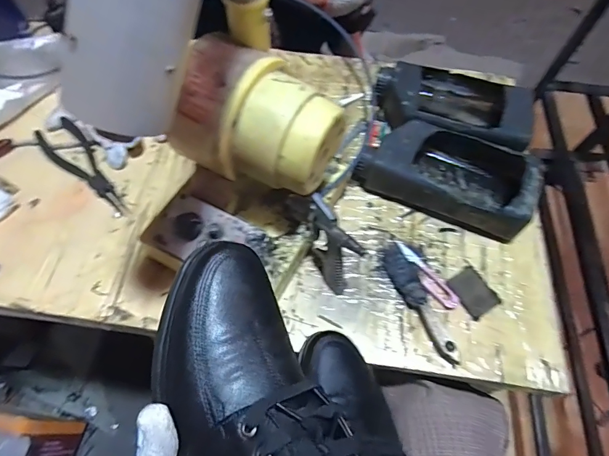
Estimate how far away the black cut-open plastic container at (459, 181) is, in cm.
51.9
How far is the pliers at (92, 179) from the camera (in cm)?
53.9
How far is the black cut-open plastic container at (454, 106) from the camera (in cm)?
56.9
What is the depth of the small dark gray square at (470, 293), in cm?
46.1
